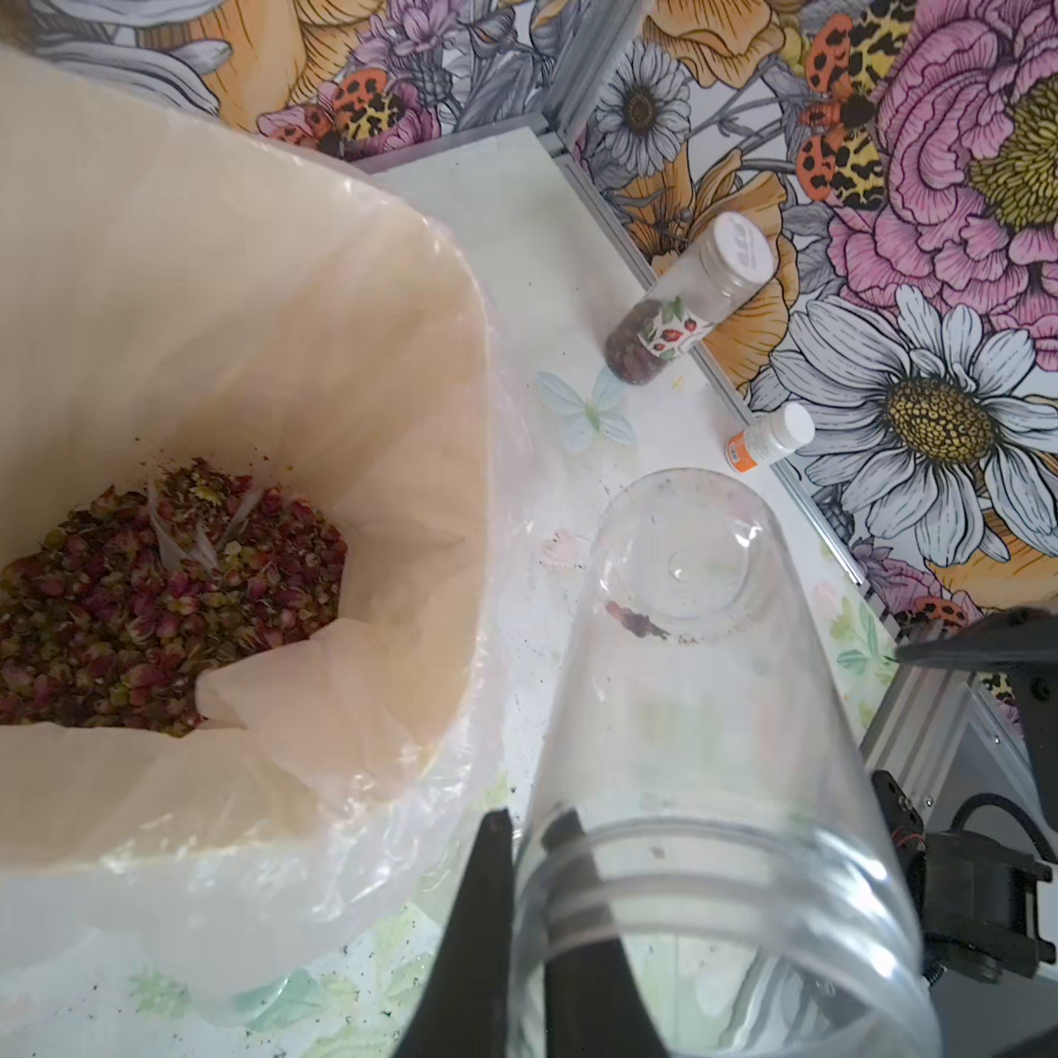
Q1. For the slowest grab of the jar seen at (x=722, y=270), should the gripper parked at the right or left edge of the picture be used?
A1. left

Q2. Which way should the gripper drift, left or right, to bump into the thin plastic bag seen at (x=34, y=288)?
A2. left

